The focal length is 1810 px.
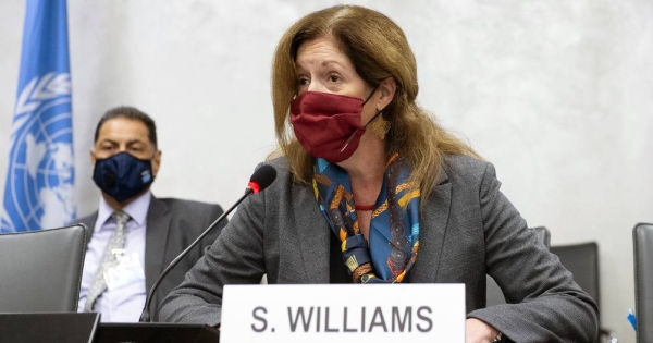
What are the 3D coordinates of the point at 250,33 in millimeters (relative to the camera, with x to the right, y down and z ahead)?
(-376, -687, 8984)

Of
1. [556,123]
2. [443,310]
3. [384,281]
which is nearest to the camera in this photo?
[443,310]

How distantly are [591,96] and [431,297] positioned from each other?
5.58 meters

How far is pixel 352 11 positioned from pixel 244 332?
183 cm

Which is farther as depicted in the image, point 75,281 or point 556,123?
point 556,123

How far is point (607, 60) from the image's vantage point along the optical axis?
8.30 meters

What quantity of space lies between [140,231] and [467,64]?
1.75 metres

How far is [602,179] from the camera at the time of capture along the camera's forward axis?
27.2ft

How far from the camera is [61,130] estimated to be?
27.7 feet

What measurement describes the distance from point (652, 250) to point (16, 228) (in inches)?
173

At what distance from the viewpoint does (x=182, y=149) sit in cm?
905

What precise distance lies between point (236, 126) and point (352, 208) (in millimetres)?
4427

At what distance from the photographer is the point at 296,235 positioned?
15.0 feet

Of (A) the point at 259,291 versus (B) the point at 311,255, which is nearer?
(A) the point at 259,291

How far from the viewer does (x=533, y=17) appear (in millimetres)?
8445

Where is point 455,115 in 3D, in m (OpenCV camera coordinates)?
(0.61, -0.26, 8.52)

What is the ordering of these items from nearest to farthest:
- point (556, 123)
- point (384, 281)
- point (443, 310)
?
point (443, 310) → point (384, 281) → point (556, 123)

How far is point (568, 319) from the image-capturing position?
386cm

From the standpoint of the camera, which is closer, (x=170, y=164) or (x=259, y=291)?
(x=259, y=291)

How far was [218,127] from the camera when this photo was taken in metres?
8.99

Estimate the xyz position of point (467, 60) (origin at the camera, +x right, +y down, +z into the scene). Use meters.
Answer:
(0.66, -0.52, 8.52)

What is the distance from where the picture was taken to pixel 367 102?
4.63 m

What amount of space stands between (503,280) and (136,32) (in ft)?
16.8
